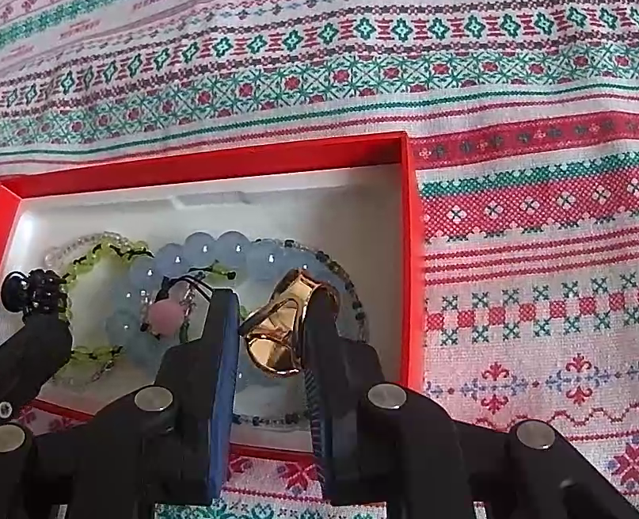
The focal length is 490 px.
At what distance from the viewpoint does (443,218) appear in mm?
196

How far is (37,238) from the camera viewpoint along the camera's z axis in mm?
199

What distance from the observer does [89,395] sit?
0.174 meters

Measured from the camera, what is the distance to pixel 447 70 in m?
0.208

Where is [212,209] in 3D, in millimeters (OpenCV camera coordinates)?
(-39, -18, 175)

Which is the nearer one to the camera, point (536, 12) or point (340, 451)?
point (340, 451)

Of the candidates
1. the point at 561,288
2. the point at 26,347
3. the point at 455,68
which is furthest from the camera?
the point at 455,68

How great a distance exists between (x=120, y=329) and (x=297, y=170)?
85mm

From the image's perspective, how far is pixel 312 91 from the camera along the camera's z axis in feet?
0.717

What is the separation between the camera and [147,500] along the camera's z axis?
64mm

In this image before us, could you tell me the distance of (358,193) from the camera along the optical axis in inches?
6.27

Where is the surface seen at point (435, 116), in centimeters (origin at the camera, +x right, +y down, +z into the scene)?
(5.2, -6.1, 20.3)

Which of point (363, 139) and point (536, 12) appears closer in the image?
point (363, 139)

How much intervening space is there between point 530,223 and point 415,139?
0.202ft

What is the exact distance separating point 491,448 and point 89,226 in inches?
6.97

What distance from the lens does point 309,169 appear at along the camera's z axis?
0.164 metres

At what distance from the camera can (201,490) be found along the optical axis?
0.228 ft

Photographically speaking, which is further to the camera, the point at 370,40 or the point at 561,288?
the point at 370,40

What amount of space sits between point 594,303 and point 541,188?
5.2 cm

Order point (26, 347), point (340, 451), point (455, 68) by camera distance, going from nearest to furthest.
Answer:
1. point (340, 451)
2. point (26, 347)
3. point (455, 68)

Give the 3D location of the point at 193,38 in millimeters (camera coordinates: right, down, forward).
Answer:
(-70, -123, 246)

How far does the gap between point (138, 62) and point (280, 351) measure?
0.667 feet

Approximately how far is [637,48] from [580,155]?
0.075m
